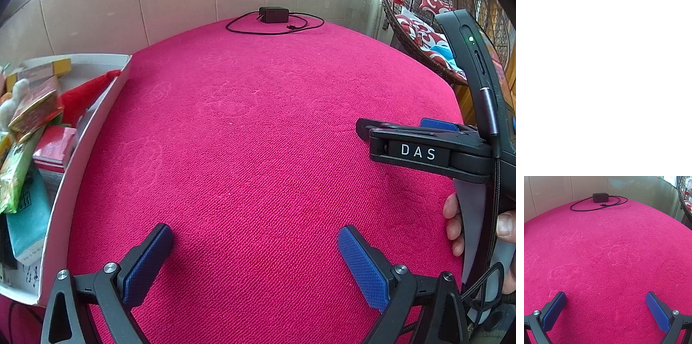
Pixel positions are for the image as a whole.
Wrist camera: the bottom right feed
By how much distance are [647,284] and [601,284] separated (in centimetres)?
6.3

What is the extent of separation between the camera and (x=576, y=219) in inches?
9.95

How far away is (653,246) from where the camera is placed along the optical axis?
0.176 metres

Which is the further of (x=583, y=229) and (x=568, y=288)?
(x=583, y=229)

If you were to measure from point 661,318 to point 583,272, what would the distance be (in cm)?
11.6

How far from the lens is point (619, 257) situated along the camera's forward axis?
15.4cm

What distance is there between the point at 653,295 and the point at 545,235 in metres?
0.260

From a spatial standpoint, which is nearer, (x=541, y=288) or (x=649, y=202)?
(x=541, y=288)

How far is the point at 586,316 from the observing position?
0.305 ft

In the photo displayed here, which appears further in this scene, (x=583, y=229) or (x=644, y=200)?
(x=644, y=200)

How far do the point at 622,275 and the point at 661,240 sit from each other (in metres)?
0.136

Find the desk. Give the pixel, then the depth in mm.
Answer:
(607, 255), 156 mm

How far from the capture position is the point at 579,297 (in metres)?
0.109

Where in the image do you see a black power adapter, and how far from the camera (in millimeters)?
(600, 197), 350 millimeters

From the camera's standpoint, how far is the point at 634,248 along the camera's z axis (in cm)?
16.9

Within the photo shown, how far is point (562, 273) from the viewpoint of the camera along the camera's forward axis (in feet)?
0.429

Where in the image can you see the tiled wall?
(550, 189)

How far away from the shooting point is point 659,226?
0.783 feet

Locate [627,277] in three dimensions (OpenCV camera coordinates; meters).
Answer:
(0.027, 0.025, 0.130)

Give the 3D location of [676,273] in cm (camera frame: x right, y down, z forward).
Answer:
(12.0, 2.2, 13.3)
